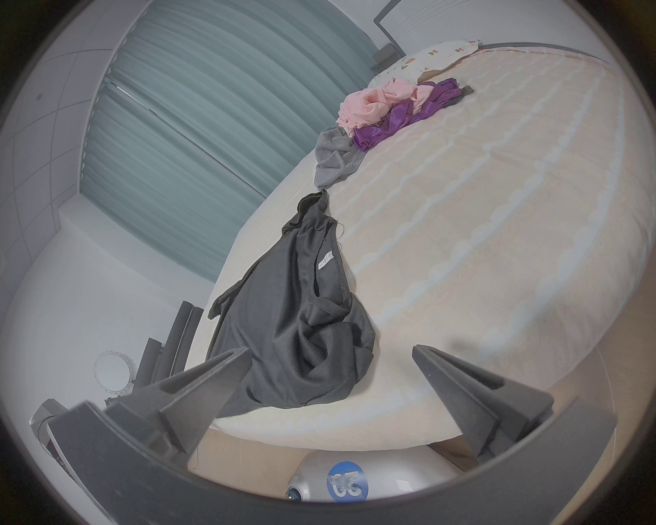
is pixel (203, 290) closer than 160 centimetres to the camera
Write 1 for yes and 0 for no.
0
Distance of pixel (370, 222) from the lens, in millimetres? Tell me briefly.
The camera sees pixel (370, 222) at a depth of 256 millimetres.
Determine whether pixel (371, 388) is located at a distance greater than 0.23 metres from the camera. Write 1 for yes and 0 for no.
0
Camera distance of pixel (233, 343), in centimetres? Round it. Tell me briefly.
The distance between the lens and pixel (233, 343) is 36 centimetres.
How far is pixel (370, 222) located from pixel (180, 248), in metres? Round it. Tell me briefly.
Pixel (370, 222) and pixel (180, 248) sit about 2.60 metres from each other.
